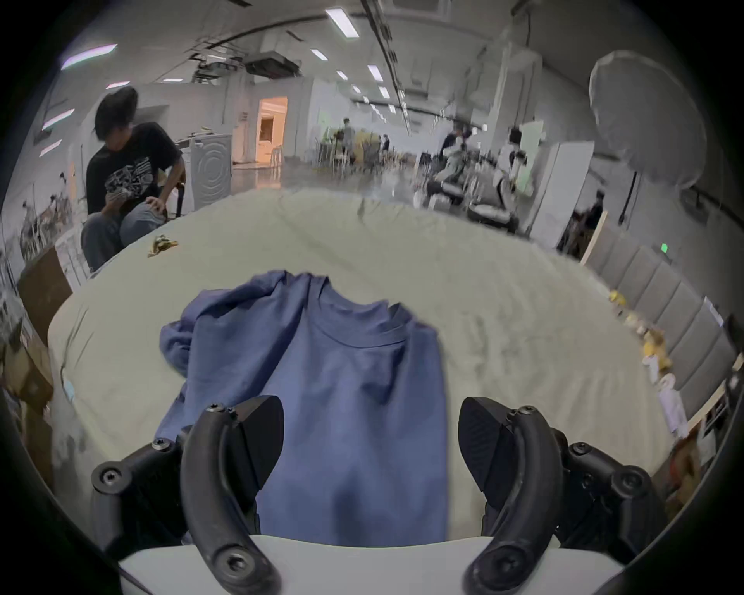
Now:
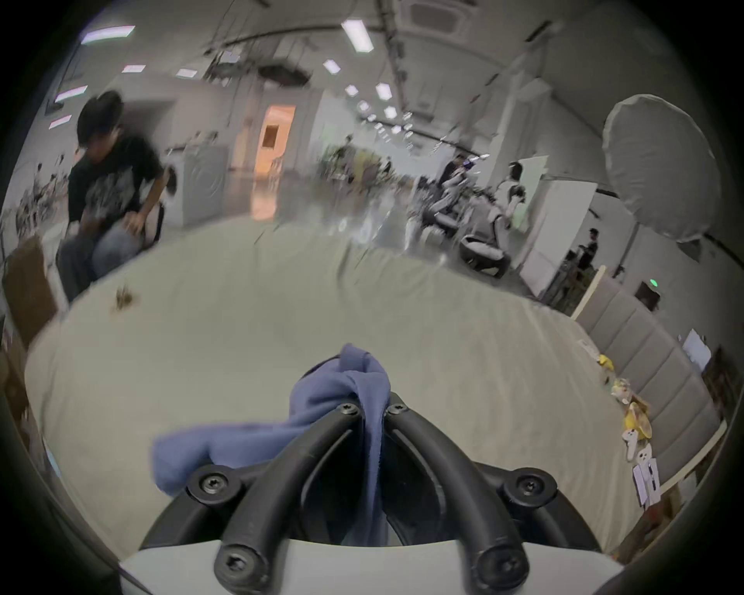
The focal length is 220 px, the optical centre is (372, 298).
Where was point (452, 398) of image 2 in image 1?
[475, 294]
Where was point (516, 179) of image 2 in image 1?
[516, 143]
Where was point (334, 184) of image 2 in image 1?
[337, 165]
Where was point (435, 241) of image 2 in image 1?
[443, 207]
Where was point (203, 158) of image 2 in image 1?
[209, 148]
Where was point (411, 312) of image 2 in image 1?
[427, 240]
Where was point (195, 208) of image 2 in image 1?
[205, 198]
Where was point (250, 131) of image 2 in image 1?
[246, 125]
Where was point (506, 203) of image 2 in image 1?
[508, 166]
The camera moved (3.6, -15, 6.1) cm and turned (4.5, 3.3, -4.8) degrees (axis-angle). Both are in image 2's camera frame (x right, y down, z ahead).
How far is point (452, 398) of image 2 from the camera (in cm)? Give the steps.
Match in image 1: (475, 294)
Lens distortion: too large to triangulate
Depth by eye ≈ 38.5 cm
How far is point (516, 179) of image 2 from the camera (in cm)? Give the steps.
Match in image 1: (516, 143)
Lens distortion: too large to triangulate
Depth by eye ≈ 216.6 cm
